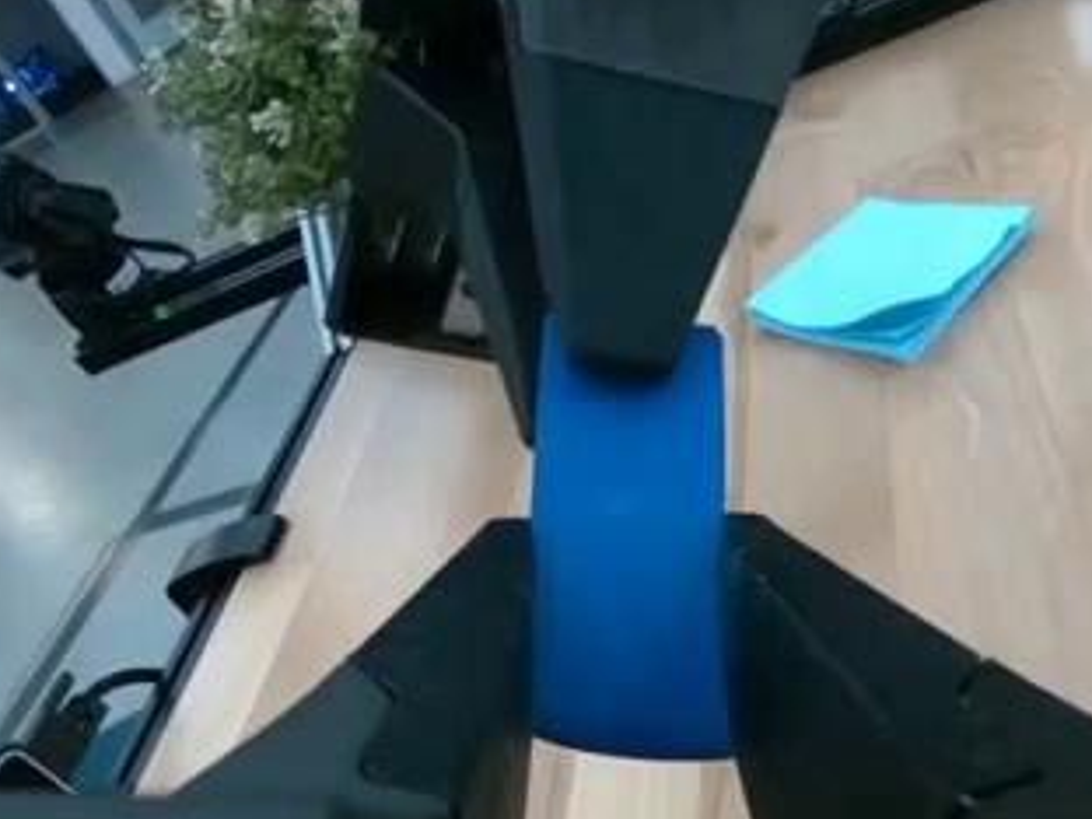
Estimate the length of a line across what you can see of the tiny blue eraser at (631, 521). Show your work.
Actual size ≈ 3.7 cm
Edge pixels: (631, 383), (631, 757)
Size in pixels = 757 - 383 = 374 px
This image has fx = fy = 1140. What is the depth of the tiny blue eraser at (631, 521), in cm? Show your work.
Depth = focal length × actual size / size in pixels = 1140 × 3.7 / 374 = 11.3 cm
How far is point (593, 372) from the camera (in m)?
0.119
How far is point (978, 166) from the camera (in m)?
0.444
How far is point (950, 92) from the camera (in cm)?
50.1
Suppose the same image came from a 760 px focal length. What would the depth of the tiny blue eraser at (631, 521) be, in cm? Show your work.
Depth = focal length × actual size / size in pixels = 760 × 3.7 / 374 = 7.5 cm
